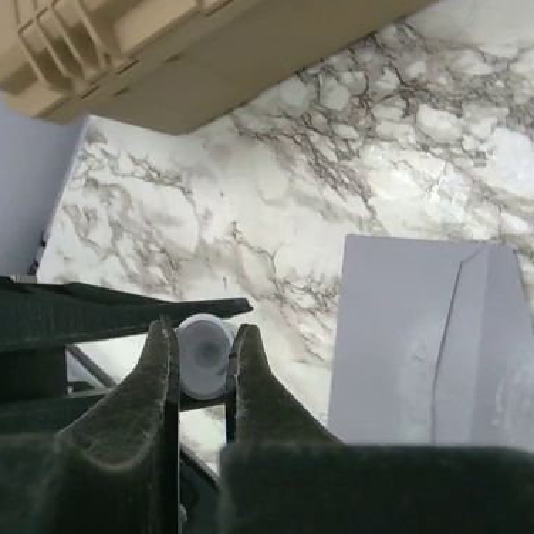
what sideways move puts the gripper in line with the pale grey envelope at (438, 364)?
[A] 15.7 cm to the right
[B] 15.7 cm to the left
A
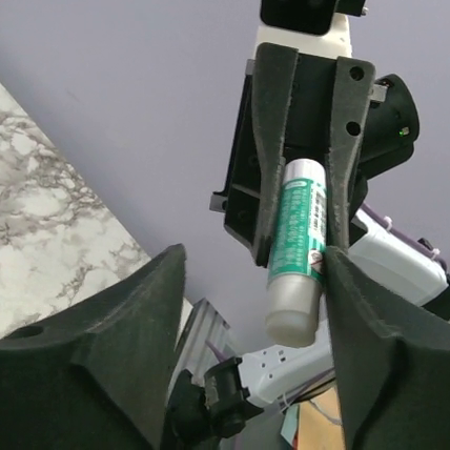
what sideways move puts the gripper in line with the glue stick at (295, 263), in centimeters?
1.4 cm to the right
